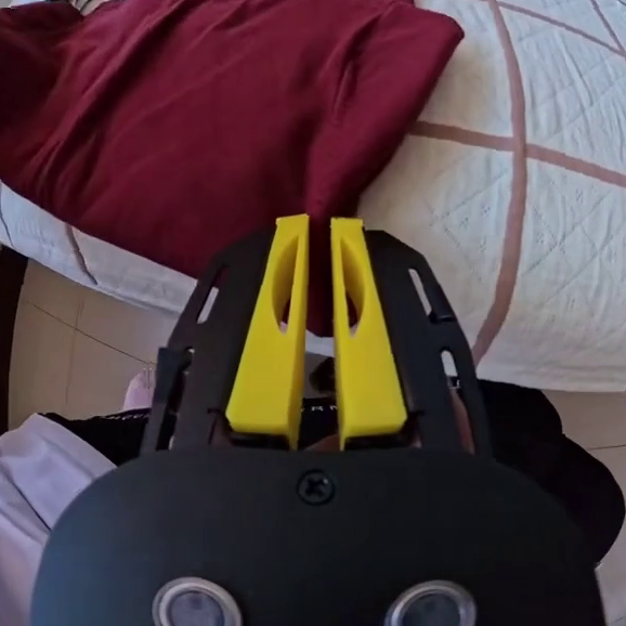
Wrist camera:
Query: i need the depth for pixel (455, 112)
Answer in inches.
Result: Depth: 7.3in.
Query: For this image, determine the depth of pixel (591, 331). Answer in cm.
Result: It's about 18.7cm away.
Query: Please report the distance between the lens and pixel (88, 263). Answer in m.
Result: Looks like 0.293m.
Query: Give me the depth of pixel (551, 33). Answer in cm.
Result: I'd estimate 17.1cm.
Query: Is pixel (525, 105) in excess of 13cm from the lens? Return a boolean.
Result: true
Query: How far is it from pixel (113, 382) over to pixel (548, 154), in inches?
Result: Roughly 50.7in in a straight line.
